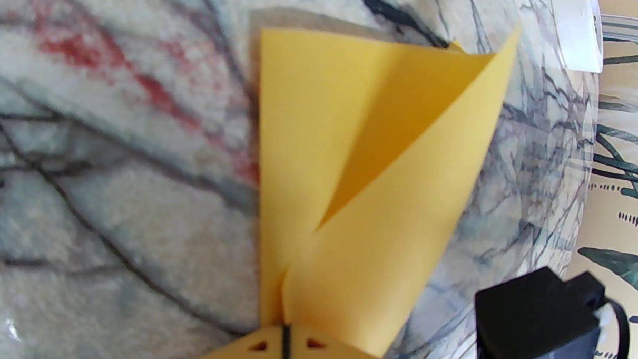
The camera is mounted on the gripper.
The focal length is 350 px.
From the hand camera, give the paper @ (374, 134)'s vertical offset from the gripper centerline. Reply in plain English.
5 cm up in the wrist view.

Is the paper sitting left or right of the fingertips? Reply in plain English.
Right, that's it.

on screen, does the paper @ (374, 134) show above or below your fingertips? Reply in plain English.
The paper @ (374, 134) appears above the fingertips in the frame.

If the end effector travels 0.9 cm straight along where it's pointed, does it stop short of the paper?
yes

